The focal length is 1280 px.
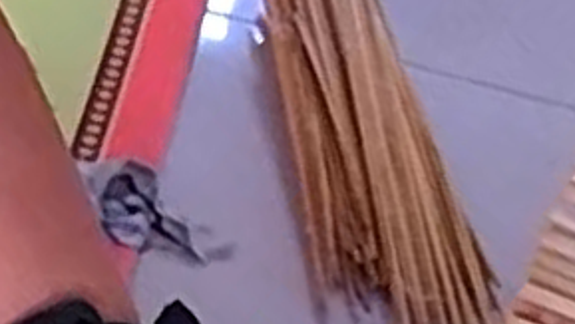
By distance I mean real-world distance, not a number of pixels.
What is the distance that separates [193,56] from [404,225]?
0.719ft

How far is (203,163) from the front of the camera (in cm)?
91.5

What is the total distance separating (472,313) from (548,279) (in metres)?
0.33

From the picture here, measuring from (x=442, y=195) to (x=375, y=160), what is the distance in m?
0.05

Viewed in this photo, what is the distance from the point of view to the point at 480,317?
2.616 ft

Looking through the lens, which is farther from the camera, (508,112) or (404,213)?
(508,112)

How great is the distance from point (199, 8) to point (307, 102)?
0.13 m

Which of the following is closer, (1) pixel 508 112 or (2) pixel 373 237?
(2) pixel 373 237

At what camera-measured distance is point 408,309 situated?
0.80 metres

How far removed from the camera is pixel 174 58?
944 millimetres

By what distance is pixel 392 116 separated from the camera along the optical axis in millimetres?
884

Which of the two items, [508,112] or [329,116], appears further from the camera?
[508,112]

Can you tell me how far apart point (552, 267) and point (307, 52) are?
0.45 metres

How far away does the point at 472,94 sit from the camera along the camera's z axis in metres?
1.02

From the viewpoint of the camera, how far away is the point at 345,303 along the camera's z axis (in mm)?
826

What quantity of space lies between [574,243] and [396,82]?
0.44 m

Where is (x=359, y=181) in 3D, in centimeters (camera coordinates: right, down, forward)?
(4.7, 1.3, 85.1)

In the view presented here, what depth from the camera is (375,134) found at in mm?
875

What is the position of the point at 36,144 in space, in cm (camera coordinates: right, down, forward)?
(-7.1, -0.5, 36.1)

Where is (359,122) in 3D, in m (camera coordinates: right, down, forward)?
(0.049, -0.027, 0.880)

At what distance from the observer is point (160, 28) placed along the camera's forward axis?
3.120ft
